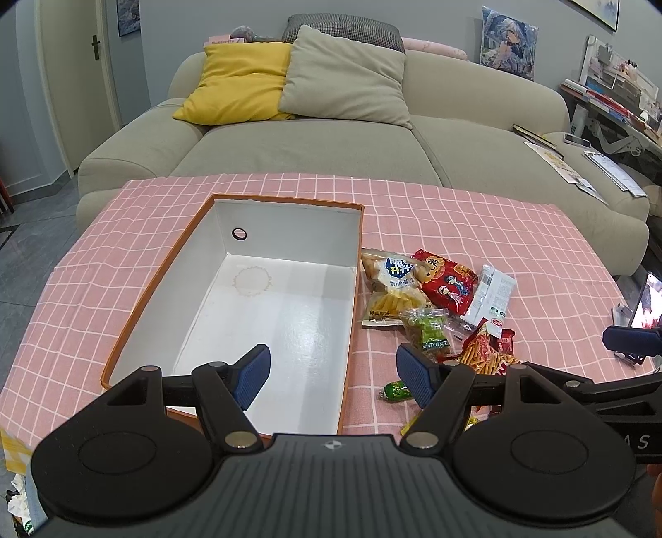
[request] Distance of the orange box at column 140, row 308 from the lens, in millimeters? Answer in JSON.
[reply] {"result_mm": 261}
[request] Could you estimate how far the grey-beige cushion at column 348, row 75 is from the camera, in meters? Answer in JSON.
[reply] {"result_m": 0.875}
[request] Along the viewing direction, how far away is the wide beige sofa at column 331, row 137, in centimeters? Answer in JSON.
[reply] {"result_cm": 80.2}
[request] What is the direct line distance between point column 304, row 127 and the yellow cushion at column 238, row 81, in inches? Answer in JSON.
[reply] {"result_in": 12.8}
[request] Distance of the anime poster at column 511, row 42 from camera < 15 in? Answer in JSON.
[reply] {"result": false}
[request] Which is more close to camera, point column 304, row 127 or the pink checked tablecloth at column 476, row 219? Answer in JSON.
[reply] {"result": "pink checked tablecloth at column 476, row 219"}
